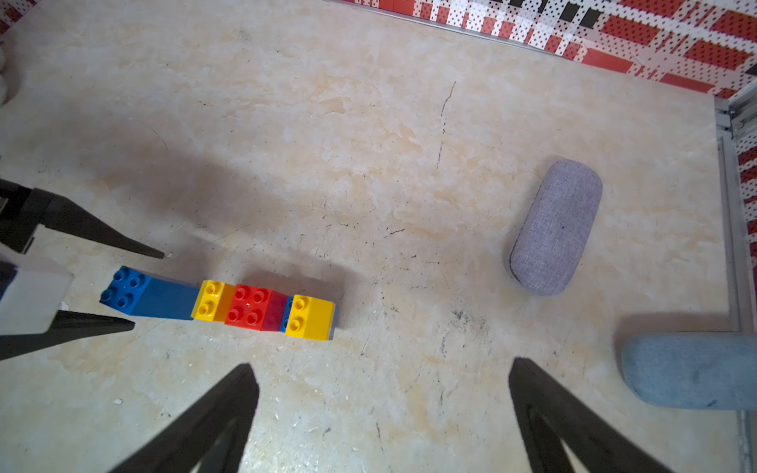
Question: Which side, right or left, should the arm veer to deliberately nudge the red block at (x=261, y=308)?
Answer: Left.

Question: Suppose the red block at (x=261, y=308) stays put and the blue lego bar at (x=134, y=293) gets nudged away from it. Seen from the camera, does the blue lego bar at (x=134, y=293) slide right or left?
Answer: Left.

